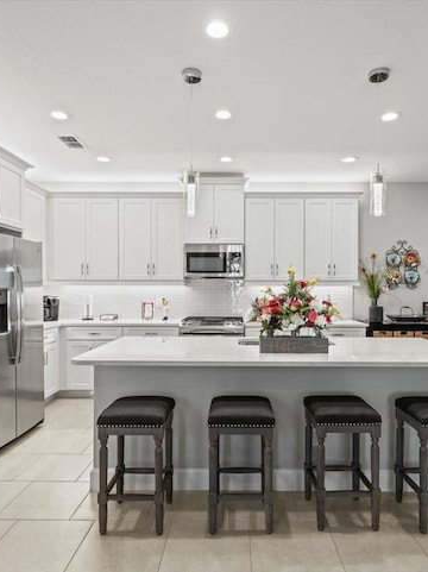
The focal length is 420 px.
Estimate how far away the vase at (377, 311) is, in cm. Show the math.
Edges: (376, 300), (376, 323)
Physical size ≈ 28.2 cm
Size in pixels = 323 - 300 = 23 px
Depth = focal length * physical size / size in pixels = 420 * 28.2 / 23 = 515.0 cm
